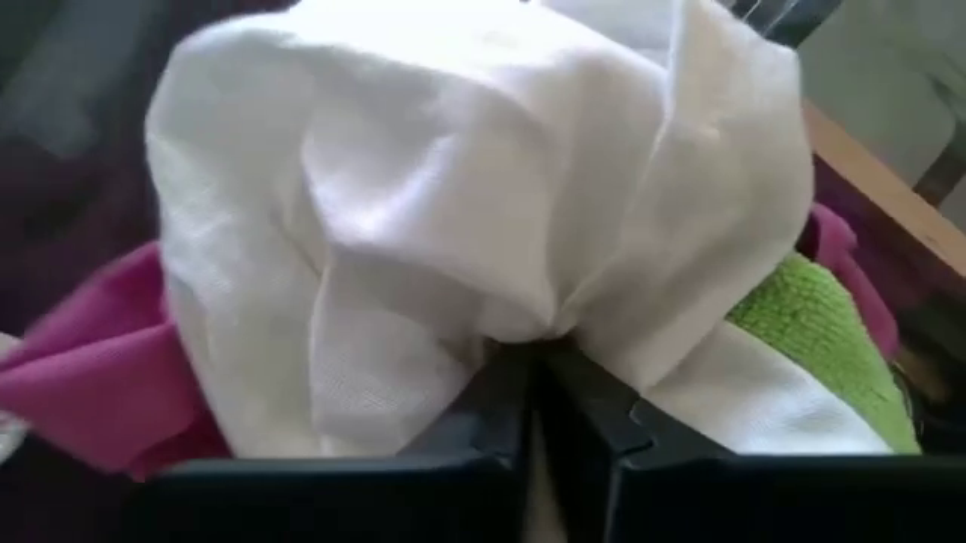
1. Give the two-axis move, ignoring depth, that centers the gripper on the lime green towel @ <796, 311>.
5.3 centimetres right / 1.3 centimetres up
2. In a straight line, how far is the magenta towel @ <98, 383> from the fingertips?
approximately 9.2 centimetres
3. Which way is the white towel @ <450, 178>, left or right of the gripper jaws?
left
4. In the wrist-mounted camera's picture, how far above or below the tool's aim does the white towel @ <450, 178> appear?
4.2 centimetres up
5. I want to know how far the white towel @ <450, 178> is from the camera.
approximately 8.3 centimetres
